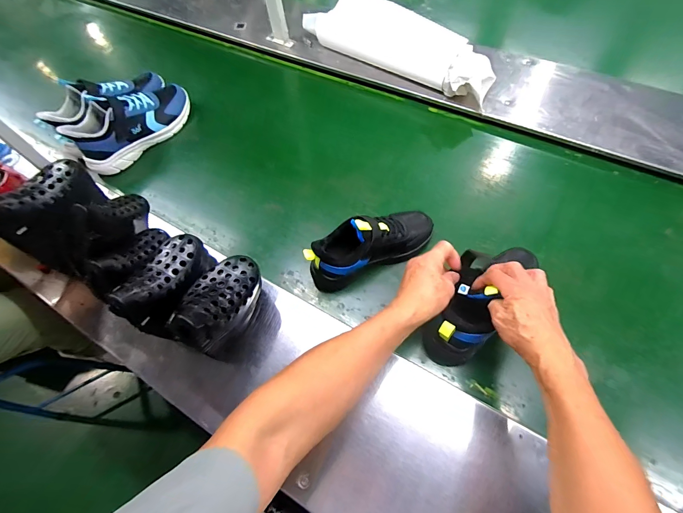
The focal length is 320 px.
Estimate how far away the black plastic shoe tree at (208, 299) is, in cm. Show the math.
Edges: (256, 262), (185, 344)
Actual size parallel to the image plane ~ 14.8 cm
Size in the image = sqrt((256 - 185)**2 + (344 - 262)**2) = 108 px
Distance = focal length * actual size / size in the image = 320 * 14.8 / 108 = 43.9 cm
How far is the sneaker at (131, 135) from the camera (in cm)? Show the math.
Edges: (82, 159), (184, 88)
Actual size parallel to the image plane ~ 28.3 cm
Size in the image = sqrt((184 - 82)**2 + (159 - 88)**2) = 124 px
Distance = focal length * actual size / size in the image = 320 * 28.3 / 124 = 73.0 cm
